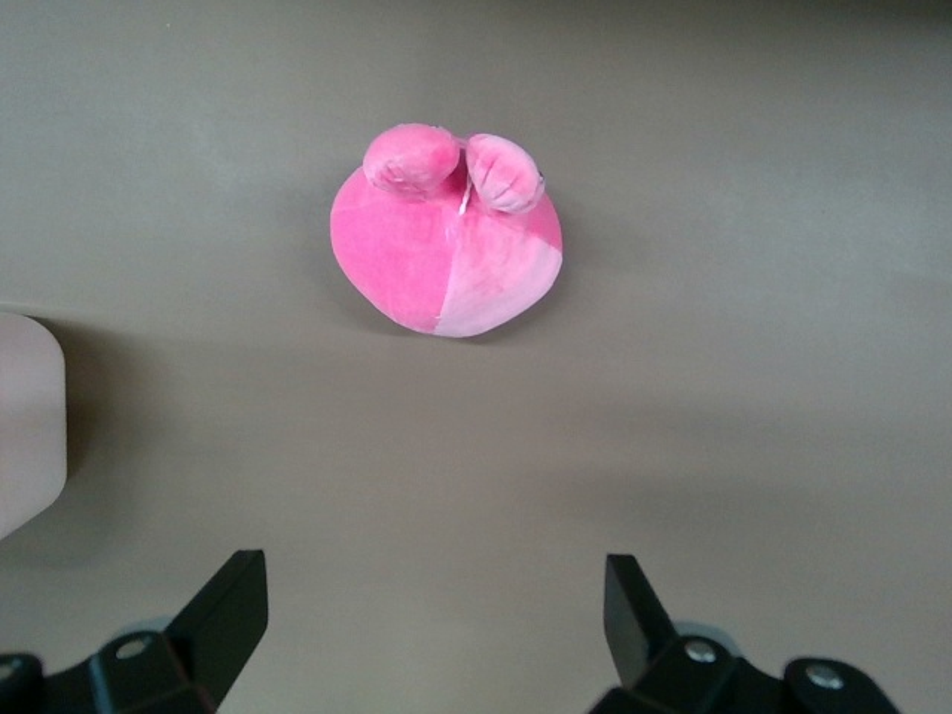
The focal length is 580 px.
Question: Quick one: is the gripper right or left of the round ear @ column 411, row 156 in the frame?
A. right
B. left
Answer: A.

Question: Does pushing the gripper 120 millimeters ahead make its fingertips overshoot the toy?
A. No
B. Yes
Answer: A.

